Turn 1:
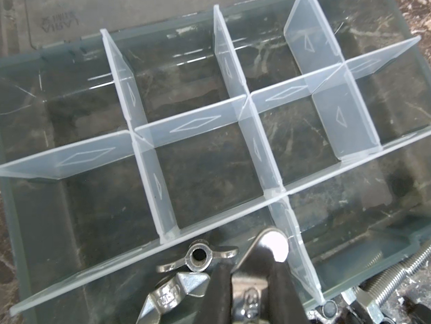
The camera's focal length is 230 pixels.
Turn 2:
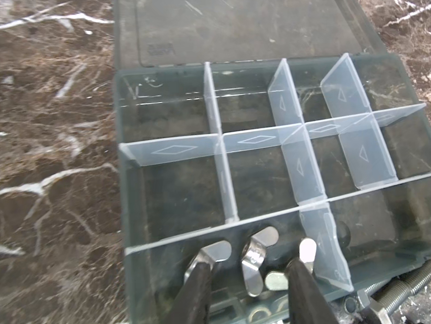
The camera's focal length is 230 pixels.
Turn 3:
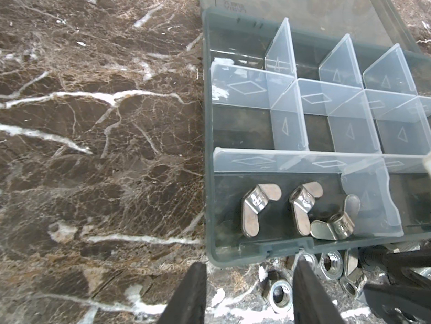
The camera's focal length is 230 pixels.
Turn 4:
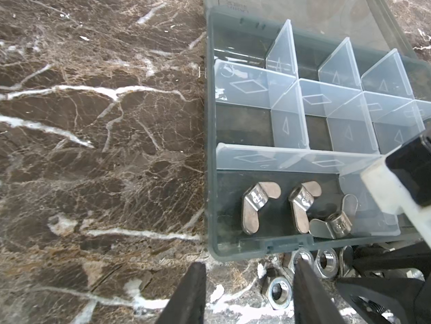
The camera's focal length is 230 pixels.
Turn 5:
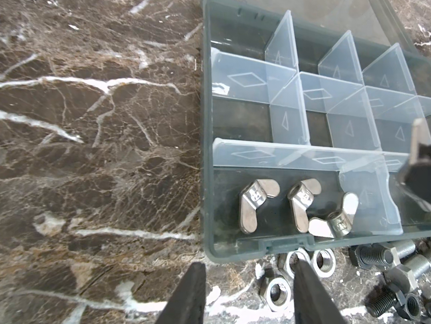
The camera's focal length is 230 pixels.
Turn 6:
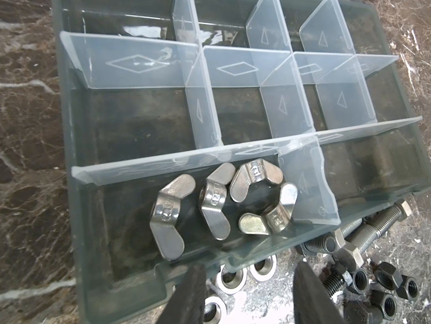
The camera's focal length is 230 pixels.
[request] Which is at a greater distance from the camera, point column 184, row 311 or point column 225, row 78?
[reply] Looks like point column 225, row 78.
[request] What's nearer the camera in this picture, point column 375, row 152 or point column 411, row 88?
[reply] Going with point column 375, row 152.
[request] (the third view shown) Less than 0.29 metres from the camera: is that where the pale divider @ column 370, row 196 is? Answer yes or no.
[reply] yes
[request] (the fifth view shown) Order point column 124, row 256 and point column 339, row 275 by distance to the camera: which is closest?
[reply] That would be point column 124, row 256.
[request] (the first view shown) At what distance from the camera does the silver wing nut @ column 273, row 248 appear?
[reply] Approximately 0.101 metres.
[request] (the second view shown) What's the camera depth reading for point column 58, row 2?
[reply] I'd estimate 0.270 metres.
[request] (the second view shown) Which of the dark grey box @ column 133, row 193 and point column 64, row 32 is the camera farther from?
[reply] The farther one is point column 64, row 32.
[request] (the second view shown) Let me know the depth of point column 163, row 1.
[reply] That's 0.281 metres.
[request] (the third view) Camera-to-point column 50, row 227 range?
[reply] 0.183 metres or so.
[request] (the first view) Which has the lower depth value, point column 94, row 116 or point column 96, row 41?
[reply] Looks like point column 96, row 41.
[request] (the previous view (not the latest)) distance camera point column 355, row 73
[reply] The depth is 0.206 metres.
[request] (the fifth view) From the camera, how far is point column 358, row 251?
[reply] Close to 0.205 metres.
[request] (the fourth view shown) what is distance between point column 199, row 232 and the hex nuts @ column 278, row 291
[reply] ~0.080 metres
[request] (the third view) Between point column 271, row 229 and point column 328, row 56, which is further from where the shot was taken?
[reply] Point column 328, row 56.
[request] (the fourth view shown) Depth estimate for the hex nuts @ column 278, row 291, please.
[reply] About 0.196 metres.
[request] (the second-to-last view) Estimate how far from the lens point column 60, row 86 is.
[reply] It's about 0.197 metres away.
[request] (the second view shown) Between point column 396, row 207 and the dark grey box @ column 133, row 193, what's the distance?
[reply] ~0.269 metres
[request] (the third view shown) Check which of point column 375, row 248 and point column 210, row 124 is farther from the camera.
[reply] point column 375, row 248
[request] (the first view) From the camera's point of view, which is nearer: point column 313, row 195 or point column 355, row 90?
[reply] Going with point column 355, row 90.
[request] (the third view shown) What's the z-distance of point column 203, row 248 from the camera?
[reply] Approximately 0.195 metres.
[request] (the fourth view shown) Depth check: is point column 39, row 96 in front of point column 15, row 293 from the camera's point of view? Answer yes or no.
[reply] no
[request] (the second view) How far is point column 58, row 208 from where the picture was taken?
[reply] Close to 0.220 metres.
